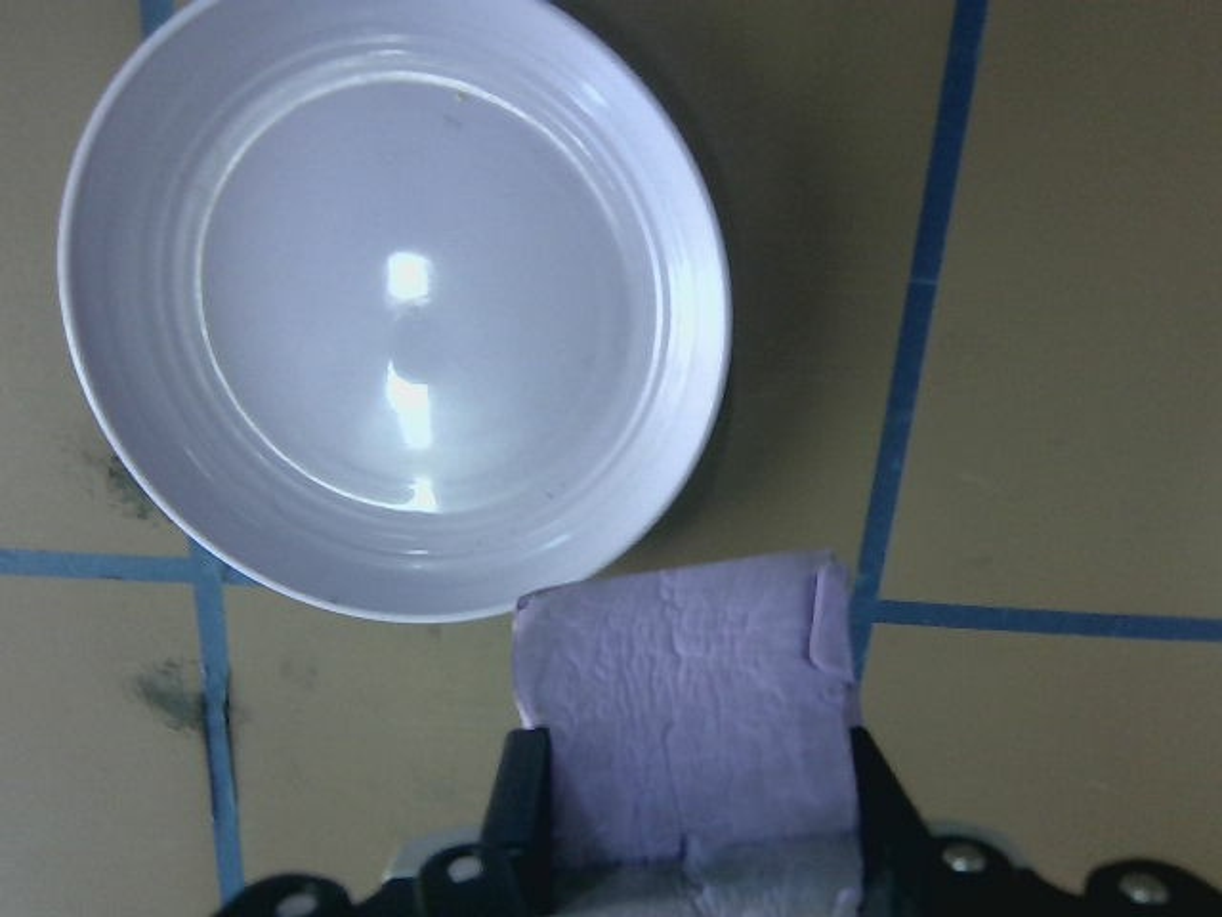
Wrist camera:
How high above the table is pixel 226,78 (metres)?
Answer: 0.016 m
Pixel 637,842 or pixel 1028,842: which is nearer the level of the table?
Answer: pixel 1028,842
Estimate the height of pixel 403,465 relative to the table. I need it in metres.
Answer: 0.000 m
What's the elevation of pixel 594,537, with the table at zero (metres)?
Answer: 0.018 m
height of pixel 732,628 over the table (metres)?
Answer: 0.158 m
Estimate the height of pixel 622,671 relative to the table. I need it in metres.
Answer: 0.161 m
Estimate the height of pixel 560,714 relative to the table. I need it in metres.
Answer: 0.165 m
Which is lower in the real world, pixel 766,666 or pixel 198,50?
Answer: pixel 198,50
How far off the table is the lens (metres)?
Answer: 0.289 m
